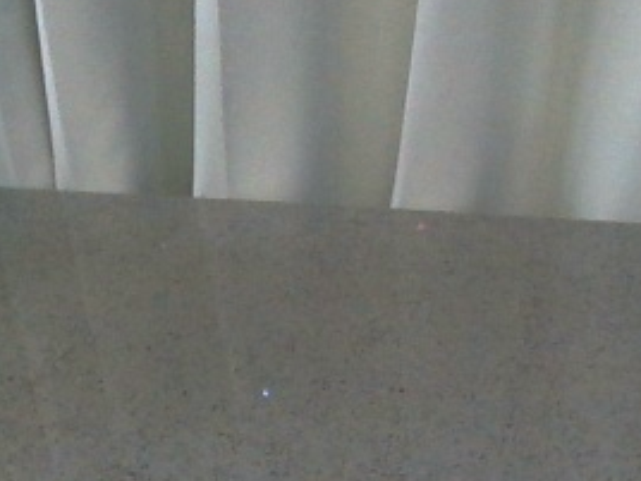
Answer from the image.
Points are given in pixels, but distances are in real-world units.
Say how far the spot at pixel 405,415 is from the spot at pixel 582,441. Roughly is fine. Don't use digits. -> nine centimetres
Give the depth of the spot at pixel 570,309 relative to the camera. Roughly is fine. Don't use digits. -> sixty centimetres
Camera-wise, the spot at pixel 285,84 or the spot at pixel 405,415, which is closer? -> the spot at pixel 405,415
